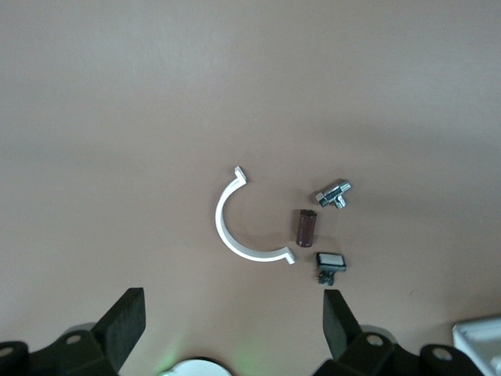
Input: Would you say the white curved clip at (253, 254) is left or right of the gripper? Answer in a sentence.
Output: The side of the gripper that the white curved clip at (253, 254) is on is the right.
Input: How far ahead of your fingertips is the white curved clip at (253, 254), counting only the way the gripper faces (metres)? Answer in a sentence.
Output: The approach-axis offset between the TCP and the white curved clip at (253, 254) is 0.389 metres.
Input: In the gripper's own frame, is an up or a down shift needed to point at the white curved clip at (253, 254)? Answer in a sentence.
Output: In the gripper frame, the vertical direction toward the white curved clip at (253, 254) is down.
